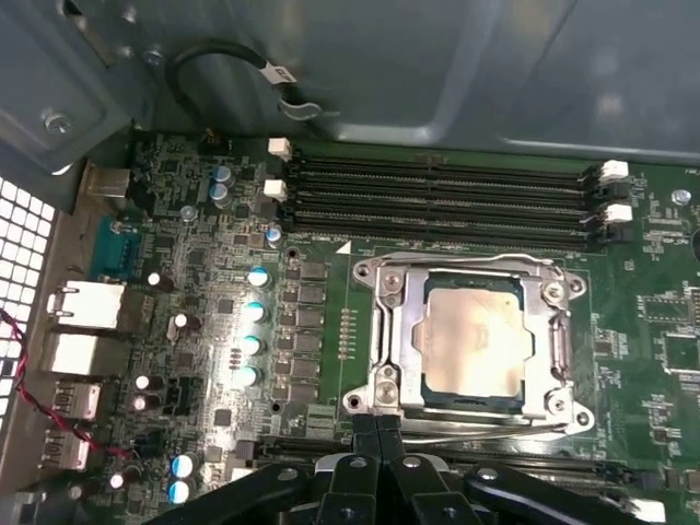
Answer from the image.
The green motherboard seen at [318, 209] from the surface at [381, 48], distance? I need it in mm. 71
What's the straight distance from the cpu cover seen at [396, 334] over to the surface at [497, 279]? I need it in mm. 50
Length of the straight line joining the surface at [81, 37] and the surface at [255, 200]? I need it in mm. 90
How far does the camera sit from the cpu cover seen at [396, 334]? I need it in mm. 181
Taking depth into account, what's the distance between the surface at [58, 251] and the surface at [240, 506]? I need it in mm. 123
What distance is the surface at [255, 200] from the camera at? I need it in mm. 201
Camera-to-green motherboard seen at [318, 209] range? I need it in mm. 197
